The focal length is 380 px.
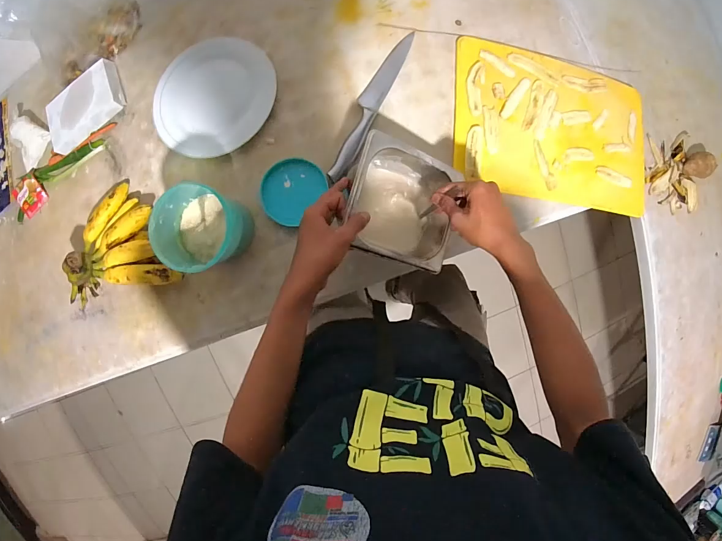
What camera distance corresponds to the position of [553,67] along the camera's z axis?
583 millimetres

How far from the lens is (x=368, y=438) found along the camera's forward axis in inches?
12.49

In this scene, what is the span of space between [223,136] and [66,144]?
0.323 m

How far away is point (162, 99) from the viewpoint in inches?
21.35

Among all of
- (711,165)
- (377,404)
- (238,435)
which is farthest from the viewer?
(711,165)

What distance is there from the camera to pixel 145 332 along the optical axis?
599 mm

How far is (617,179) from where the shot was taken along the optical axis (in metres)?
0.612

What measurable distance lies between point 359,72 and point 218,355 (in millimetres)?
1129

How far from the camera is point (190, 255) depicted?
515 millimetres

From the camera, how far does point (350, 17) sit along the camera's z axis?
0.576 metres

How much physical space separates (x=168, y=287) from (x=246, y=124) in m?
0.306

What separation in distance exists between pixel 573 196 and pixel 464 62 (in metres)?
0.321

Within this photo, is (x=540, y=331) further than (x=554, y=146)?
No

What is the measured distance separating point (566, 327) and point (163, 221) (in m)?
0.523

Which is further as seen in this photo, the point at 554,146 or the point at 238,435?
the point at 554,146

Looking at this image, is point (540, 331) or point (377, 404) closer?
point (377, 404)

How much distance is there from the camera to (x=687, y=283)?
678 millimetres

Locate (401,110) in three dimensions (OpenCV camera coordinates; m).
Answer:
(0.069, -0.277, 0.608)

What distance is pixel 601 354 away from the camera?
54.73 inches

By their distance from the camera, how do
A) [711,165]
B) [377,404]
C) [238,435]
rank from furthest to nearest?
[711,165] → [238,435] → [377,404]

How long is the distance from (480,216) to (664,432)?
919 millimetres

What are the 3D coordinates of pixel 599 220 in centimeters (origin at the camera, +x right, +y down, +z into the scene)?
(100.8, -22.0, 135.2)

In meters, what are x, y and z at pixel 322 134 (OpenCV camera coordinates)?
(-0.065, -0.227, 0.598)
